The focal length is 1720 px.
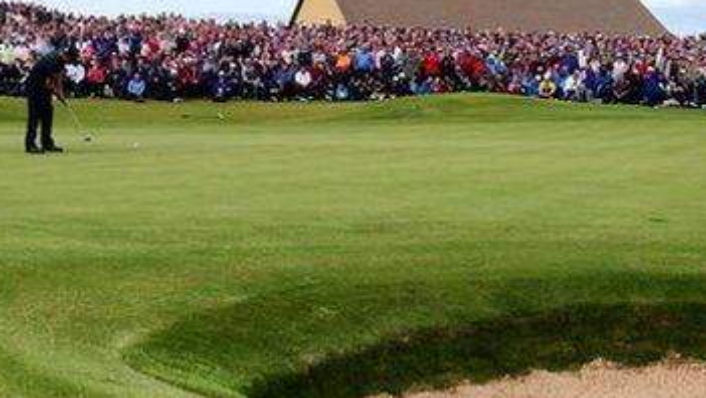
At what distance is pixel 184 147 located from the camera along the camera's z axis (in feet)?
126

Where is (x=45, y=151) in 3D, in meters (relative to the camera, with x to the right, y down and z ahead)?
(-6.23, -0.96, 34.76)

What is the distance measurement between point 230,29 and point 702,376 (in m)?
53.1

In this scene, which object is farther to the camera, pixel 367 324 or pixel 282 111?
pixel 282 111

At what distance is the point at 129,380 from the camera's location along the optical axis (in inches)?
554

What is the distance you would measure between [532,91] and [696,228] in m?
45.4

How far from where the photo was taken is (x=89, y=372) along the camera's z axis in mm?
13943

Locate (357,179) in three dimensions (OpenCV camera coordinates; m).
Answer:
(0.07, -0.32, 29.13)

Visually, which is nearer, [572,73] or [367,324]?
[367,324]

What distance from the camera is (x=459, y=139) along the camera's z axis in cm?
4443

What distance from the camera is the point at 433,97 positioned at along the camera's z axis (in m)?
62.7

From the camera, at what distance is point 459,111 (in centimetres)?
5999

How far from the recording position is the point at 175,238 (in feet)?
68.6

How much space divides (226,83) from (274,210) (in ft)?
136

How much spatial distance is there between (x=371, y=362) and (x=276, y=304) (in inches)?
51.6

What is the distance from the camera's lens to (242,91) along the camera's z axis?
65416 millimetres

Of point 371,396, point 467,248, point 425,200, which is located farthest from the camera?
point 425,200

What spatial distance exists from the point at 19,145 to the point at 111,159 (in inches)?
225

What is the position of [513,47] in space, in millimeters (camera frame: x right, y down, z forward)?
(6933, -6543, 73929)

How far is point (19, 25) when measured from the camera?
66785 millimetres

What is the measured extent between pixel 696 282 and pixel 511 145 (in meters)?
21.0

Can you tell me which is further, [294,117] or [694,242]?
[294,117]

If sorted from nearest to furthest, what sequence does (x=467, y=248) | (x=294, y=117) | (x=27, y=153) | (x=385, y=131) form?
(x=467, y=248)
(x=27, y=153)
(x=385, y=131)
(x=294, y=117)
